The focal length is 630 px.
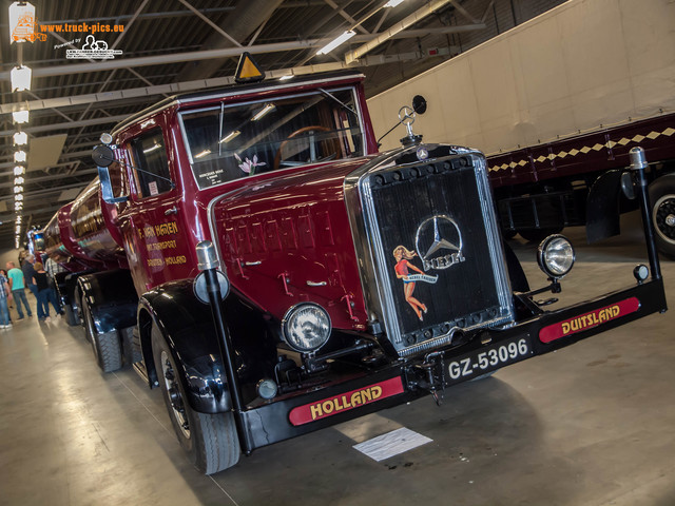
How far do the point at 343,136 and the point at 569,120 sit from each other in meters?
4.57

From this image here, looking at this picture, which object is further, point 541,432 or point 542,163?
point 542,163

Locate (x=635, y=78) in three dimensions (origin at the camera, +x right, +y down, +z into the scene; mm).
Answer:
(3297, -1932, 7004)

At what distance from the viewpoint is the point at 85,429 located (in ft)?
16.1

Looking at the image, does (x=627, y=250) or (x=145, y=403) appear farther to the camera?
(x=627, y=250)

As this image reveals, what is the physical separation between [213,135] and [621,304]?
270 centimetres

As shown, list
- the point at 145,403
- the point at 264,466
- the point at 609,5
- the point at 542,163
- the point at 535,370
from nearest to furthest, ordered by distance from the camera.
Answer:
the point at 264,466 < the point at 535,370 < the point at 145,403 < the point at 609,5 < the point at 542,163

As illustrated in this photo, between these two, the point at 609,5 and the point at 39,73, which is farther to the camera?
the point at 39,73

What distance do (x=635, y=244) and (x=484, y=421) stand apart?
617 cm

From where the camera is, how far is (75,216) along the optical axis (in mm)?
8977

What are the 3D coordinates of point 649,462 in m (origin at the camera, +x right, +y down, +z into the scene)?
(1.39, 0.93, 2.82)

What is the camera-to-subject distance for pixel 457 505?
2742 mm

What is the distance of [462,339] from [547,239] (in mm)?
806

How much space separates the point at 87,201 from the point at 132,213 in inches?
133

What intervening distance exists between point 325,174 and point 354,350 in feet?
3.45

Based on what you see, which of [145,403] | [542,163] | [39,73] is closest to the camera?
[145,403]

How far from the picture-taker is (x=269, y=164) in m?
4.27

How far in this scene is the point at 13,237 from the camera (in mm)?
57125

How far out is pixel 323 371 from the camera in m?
3.18

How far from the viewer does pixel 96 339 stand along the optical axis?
677cm

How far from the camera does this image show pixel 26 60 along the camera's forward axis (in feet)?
42.9

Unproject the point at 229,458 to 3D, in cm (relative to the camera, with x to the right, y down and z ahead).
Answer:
(-59, 113, 347)

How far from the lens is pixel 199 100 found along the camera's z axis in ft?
13.5
